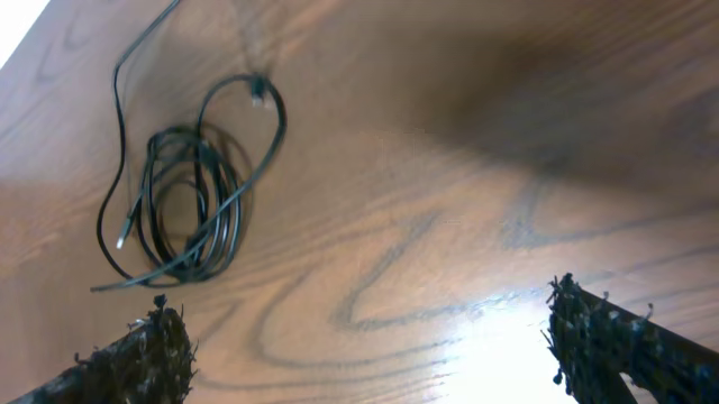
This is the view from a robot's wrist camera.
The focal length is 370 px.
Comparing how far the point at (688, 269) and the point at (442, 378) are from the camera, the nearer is the point at (688, 269).
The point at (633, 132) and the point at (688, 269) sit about 0.075 metres from each other.
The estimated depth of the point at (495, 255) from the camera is 0.227 metres.
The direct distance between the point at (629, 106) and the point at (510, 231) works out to 0.093 metres.
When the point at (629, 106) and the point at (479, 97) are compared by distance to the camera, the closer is the point at (629, 106).
